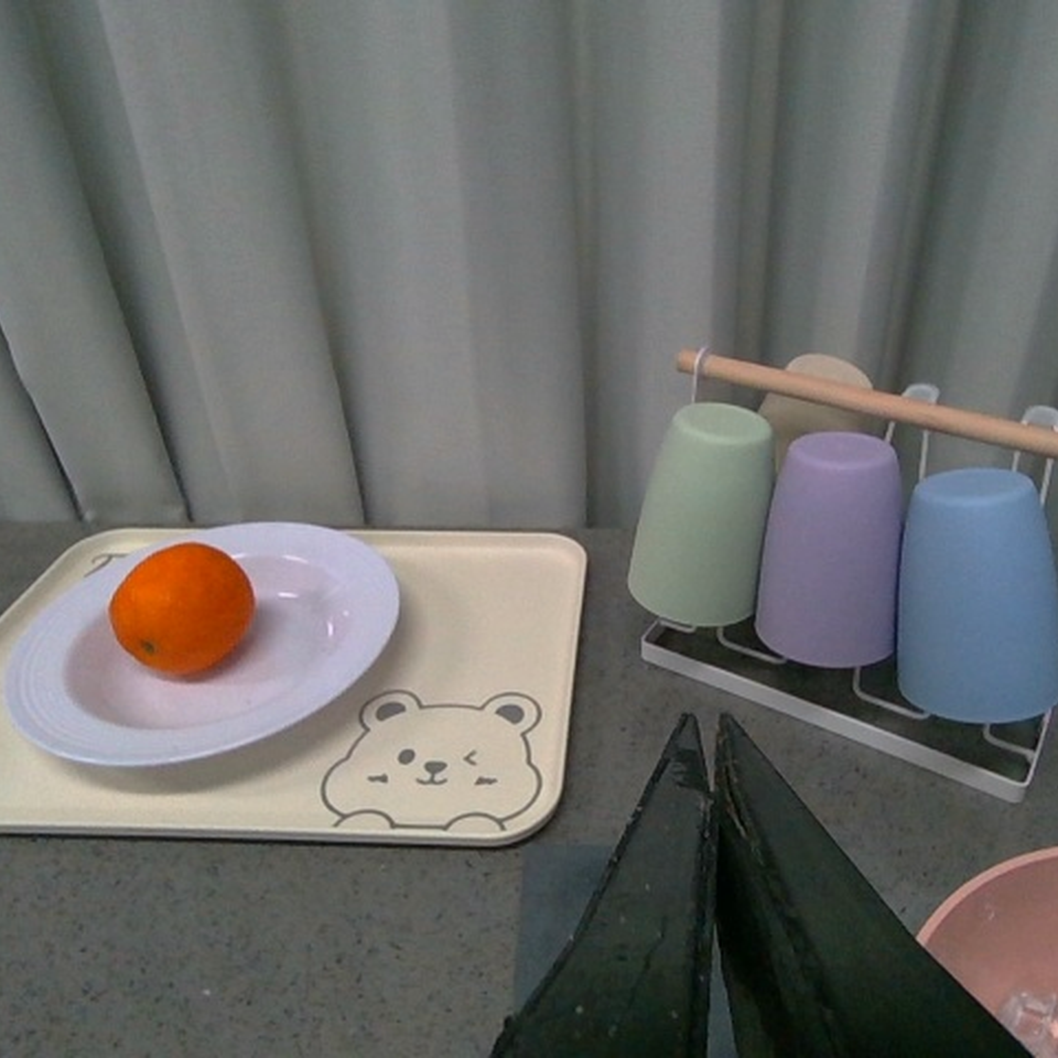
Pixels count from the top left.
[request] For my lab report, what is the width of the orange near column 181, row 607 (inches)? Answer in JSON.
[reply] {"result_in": 3.0}
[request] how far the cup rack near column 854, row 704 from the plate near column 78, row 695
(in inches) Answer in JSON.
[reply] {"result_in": 17.5}
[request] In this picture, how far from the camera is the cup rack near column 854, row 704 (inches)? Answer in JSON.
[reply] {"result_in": 19.9}
